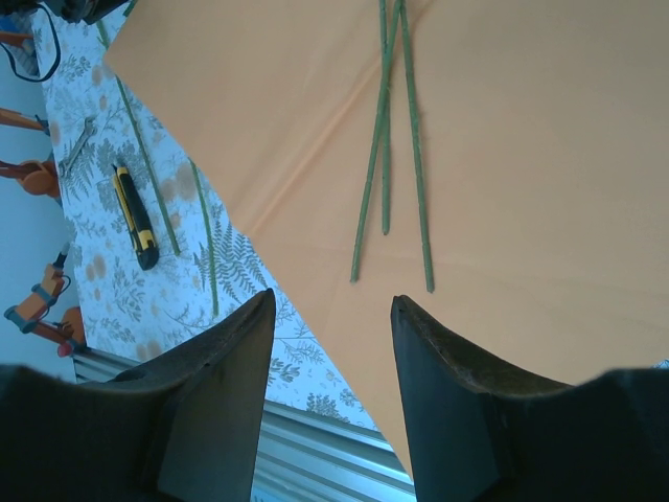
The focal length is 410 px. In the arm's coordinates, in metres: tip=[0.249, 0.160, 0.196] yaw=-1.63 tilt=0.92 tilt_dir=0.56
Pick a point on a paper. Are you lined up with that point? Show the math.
Paper: at (541, 93)
Going straight down, the gripper lands at: (489, 244)
Offset right in the picture ≈ 0.027 m
Offset up in the picture ≈ 0.100 m
Picture right, in the arm's axes = (cos(yaw), sin(yaw)) = (cos(-1.63), sin(-1.63)) = (-0.059, -0.998)
Picture up, in the arm's axes = (-sin(yaw), cos(yaw)) = (0.998, -0.059)
Move = offset right × picture right + offset up × picture up = 0.027 × (-0.059, -0.998) + 0.100 × (0.998, -0.059) = (0.098, -0.033) m
New position = tip + move = (0.249, 0.160) + (0.098, -0.033) = (0.347, 0.127) m
Distance to move = √(0.098² + (-0.033)²) = 0.103 m
Lined up (within 0.02 m)? 0.103 ≥ 0.02, so no
